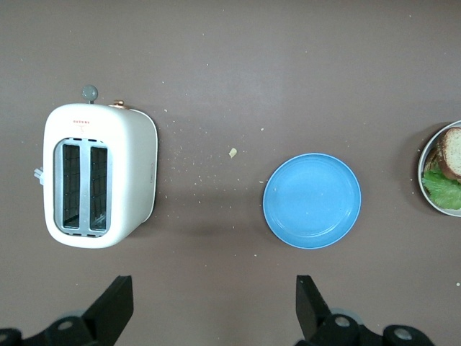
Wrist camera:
Toward the lettuce leaf @ (444, 190): must the plate @ (312, 196) shift left or right in the frame? Answer in JSON.
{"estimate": "right"}

Relative to the photo, should the bread slice @ (449, 144) be pushed down or up so it arrives at the plate @ (312, 196)? Answer in JSON.
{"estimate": "down"}

What should the robot do to move the white toaster @ (98, 174) to where the bread slice @ (449, 144) is? Give the distances along the camera's left/right, up/down and forward/back. Report lengths in inches. Positive means right and up and forward. Answer in JSON.
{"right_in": 23.9, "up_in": 2.2, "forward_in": 2.9}

Is the white toaster @ (98, 174) too wide to fit between gripper fingers opened all the way to 20 in? Answer in JSON.
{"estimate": false}

Is the plate @ (312, 196) more than 6 in wide from edge to edge? Answer in JSON.
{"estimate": true}

